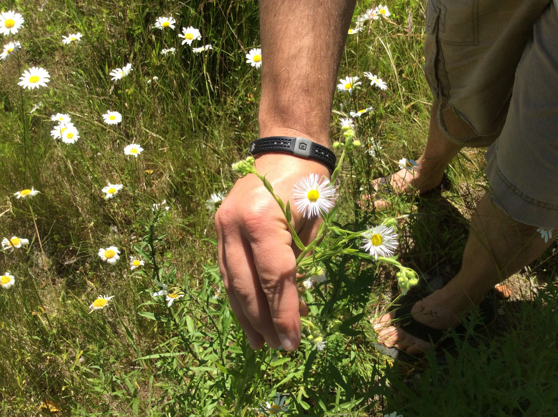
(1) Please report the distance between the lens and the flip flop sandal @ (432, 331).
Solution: 1.20m
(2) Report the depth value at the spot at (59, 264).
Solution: 1.38m
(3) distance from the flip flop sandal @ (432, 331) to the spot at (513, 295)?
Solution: 0.21m
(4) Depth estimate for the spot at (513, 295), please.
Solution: 1.26m
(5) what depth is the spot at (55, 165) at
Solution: 1.49m
